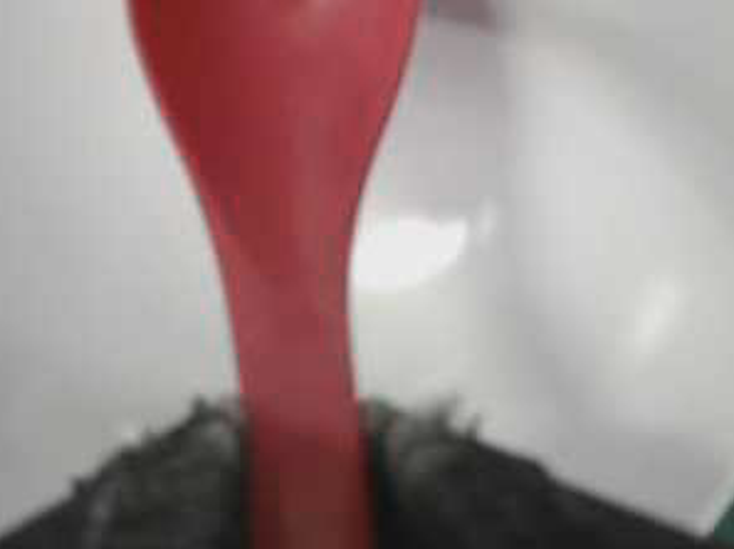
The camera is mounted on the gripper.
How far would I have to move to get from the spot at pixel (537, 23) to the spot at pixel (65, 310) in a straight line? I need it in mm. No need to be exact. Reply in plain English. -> I'd say 83 millimetres.
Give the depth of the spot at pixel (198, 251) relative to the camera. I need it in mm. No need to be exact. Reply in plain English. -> Depth: 248 millimetres.
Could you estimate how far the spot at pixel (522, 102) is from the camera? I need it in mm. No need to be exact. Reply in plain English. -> Somewhere near 234 millimetres.
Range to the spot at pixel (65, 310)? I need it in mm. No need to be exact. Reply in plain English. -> 247 millimetres.
